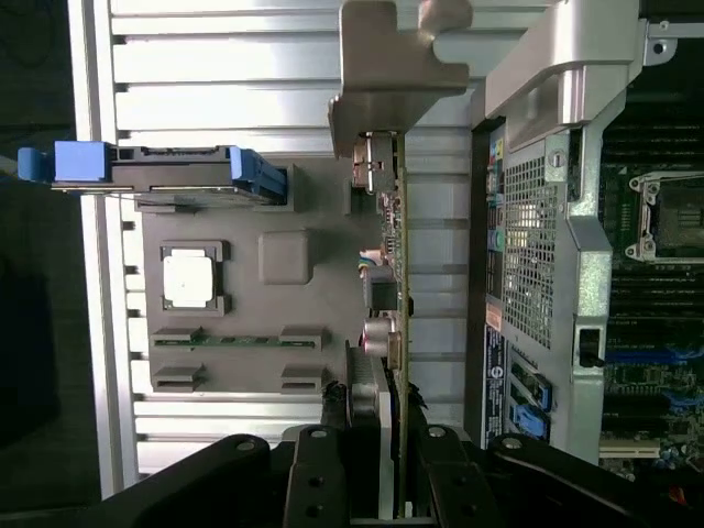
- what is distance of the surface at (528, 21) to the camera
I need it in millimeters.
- Approximately 357 millimeters.
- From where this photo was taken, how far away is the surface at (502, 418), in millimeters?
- It's about 374 millimeters away.
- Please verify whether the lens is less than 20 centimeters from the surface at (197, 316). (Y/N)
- N.
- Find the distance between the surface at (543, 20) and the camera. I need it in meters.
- It's roughly 0.214 meters from the lens.
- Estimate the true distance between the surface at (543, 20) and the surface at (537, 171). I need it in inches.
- Roughly 3.2 inches in a straight line.
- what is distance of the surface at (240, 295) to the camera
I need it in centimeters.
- Roughly 38.1 centimeters from the viewpoint.
